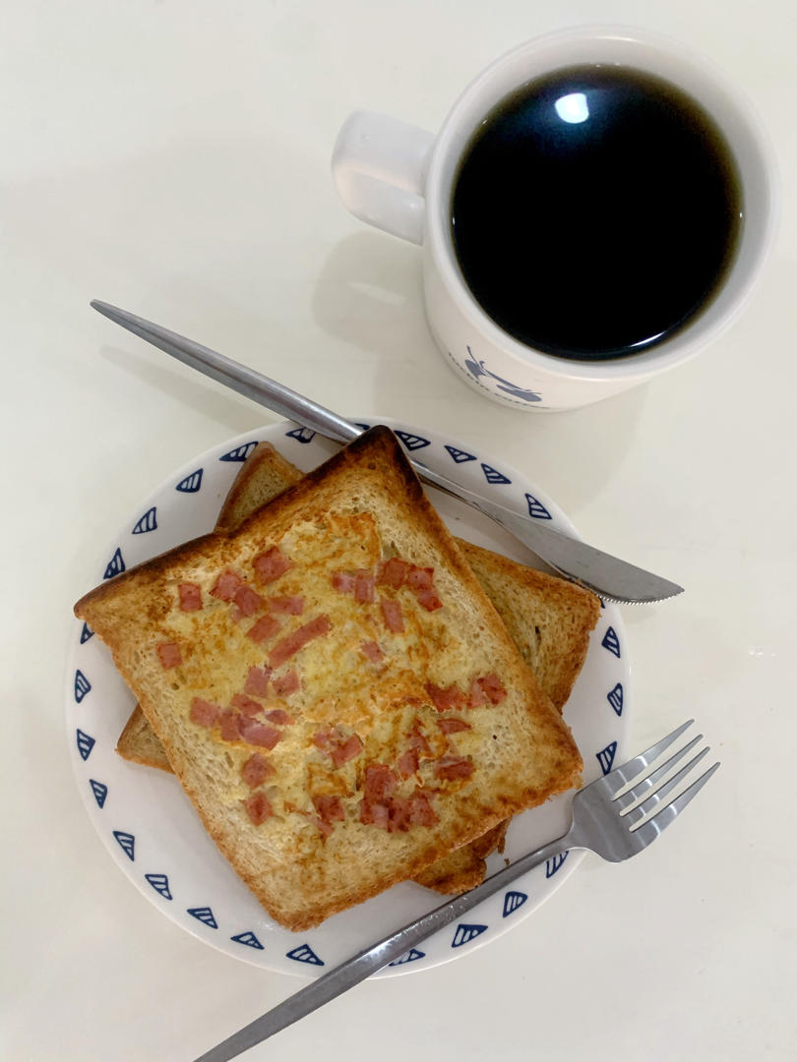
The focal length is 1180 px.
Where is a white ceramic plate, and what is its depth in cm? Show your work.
Position in the image: (168, 813)
Edges: (113, 856), (572, 529)
Span in the image = sqrt((572 - 113)^2 + (856 - 529)^2) = 564 px
Actual span ≈ 18.3 cm
Distance from the camera = focal length * actual span / span in the image = 1180 * 18.3 / 564 = 38.3 cm
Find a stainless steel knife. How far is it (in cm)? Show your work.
Position in the image: (342, 432)
Edges: (91, 304), (665, 597)
Span in the image = sqrt((665 - 91)^2 + (597 - 304)^2) = 644 px
Actual span ≈ 21.1 cm
Distance from the camera = focal length * actual span / span in the image = 1180 * 21.1 / 644 = 38.7 cm
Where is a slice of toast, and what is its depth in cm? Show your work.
Position in the image: (335, 687)
Edges: (212, 534), (462, 845)
Span in the image = sqrt((462 - 212)^2 + (845 - 534)^2) = 399 px
Actual span ≈ 12.8 cm
Distance from the camera = focal length * actual span / span in the image = 1180 * 12.8 / 399 = 37.9 cm
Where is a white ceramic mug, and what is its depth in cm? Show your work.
Position in the image: (422, 215)
Edges: (352, 212), (772, 197)
Span in the image = sqrt((772 - 352)^2 + (212 - 197)^2) = 420 px
Actual span ≈ 11.2 cm
Distance from the camera = focal length * actual span / span in the image = 1180 * 11.2 / 420 = 31.5 cm
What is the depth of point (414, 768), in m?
0.380
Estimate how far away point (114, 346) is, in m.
0.415
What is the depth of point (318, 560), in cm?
37.9
